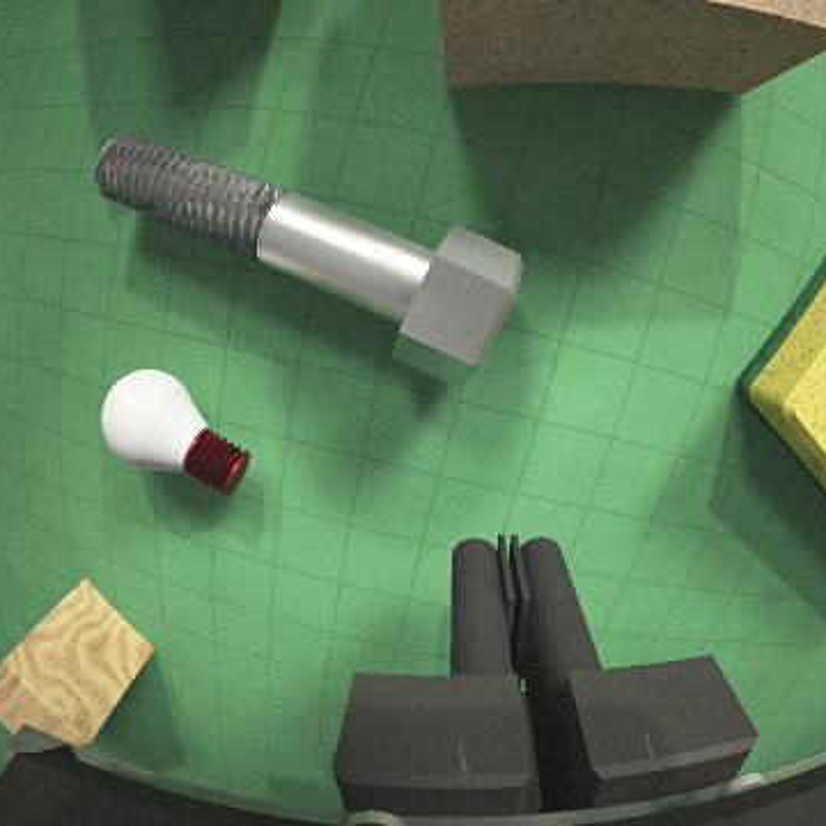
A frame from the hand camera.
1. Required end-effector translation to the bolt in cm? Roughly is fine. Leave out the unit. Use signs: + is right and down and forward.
[-3, -7, 0]
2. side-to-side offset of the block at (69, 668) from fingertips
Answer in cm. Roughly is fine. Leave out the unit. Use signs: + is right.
-12
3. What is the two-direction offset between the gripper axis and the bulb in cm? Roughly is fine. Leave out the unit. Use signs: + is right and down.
[-7, -3]
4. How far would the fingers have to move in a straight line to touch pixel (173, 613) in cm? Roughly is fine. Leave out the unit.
11
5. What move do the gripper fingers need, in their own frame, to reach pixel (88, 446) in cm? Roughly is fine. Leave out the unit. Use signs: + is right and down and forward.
[-12, -2, 2]
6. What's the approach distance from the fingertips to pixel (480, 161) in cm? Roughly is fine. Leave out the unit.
2
